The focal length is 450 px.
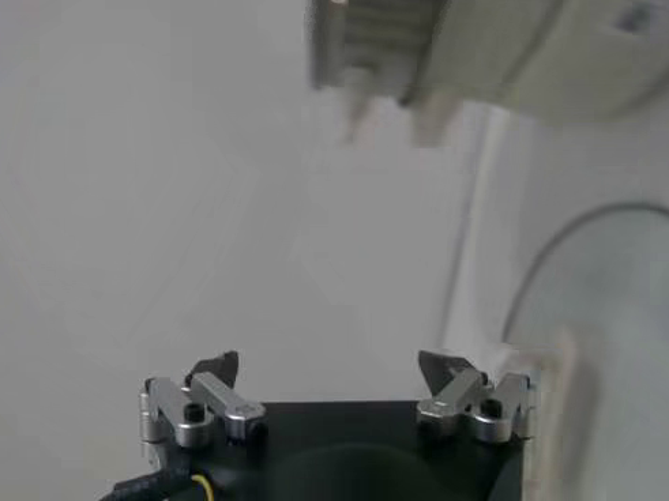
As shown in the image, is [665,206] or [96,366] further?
[96,366]

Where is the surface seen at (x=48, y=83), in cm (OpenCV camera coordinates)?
(-41.4, -24.1, 61.8)

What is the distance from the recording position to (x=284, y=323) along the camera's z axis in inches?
26.00

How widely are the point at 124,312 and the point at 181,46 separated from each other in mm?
395

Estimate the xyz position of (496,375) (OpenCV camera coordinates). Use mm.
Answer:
(163, 126, 461)

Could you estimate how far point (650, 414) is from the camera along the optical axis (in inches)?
10.18

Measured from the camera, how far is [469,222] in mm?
638

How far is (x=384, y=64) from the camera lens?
0.921ft

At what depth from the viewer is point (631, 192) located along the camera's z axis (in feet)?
1.004

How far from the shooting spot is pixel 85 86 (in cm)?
61.8

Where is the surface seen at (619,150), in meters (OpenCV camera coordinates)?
(0.200, -0.071, 0.328)

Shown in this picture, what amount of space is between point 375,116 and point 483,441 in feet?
1.746

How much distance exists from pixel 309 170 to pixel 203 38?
0.770 ft

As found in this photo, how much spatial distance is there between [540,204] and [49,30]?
2.238 ft

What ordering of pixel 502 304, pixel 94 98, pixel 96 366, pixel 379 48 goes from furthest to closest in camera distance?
pixel 96 366, pixel 94 98, pixel 502 304, pixel 379 48

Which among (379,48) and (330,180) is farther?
(330,180)

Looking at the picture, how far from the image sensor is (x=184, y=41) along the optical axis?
2.006ft

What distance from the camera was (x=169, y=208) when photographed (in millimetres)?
638

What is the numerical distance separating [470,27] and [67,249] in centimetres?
63.1

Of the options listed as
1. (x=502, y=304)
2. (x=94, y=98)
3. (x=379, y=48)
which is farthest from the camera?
(x=94, y=98)

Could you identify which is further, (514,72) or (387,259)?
(387,259)

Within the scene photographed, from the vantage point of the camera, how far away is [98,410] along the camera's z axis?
0.675 m

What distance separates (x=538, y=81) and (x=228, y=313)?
0.509 m
